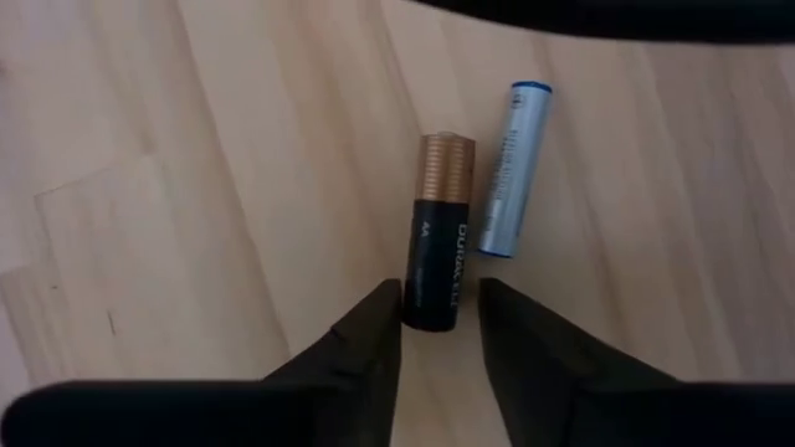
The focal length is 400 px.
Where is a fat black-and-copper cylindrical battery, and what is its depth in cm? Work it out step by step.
Location: (441, 236)
Opposite edges: (427, 330), (450, 133)
Span in pixels = √((450 − 427)² + (330 − 133)²) = 198 px
True span ≈ 4.3 cm
Depth = focal length × true span / span in pixels = 400 × 4.3 / 198 = 8.7 cm
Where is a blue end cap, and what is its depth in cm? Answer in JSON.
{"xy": [534, 85], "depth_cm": 8.5}
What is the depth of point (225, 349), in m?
0.11
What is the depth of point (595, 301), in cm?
9.3
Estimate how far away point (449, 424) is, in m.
0.10
